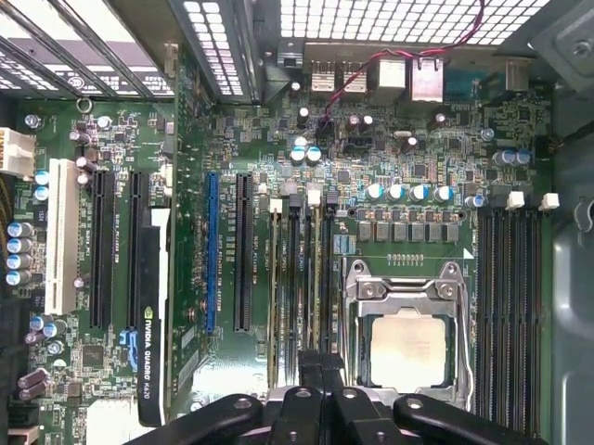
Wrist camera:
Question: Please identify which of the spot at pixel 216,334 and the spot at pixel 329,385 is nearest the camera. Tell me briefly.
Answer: The closer one is the spot at pixel 329,385.

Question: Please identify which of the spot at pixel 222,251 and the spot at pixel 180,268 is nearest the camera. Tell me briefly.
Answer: The closer one is the spot at pixel 180,268.

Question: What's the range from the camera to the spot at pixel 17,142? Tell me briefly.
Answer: Its depth is about 19.7 centimetres.

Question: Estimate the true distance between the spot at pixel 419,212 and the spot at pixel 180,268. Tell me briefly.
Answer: Best guess: 14.1 centimetres.

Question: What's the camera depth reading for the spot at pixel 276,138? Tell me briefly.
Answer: Estimated at 21.8 centimetres.

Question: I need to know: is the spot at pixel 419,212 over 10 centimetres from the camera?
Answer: Yes.

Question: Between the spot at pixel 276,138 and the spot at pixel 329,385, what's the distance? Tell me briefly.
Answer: approx 14.3 centimetres

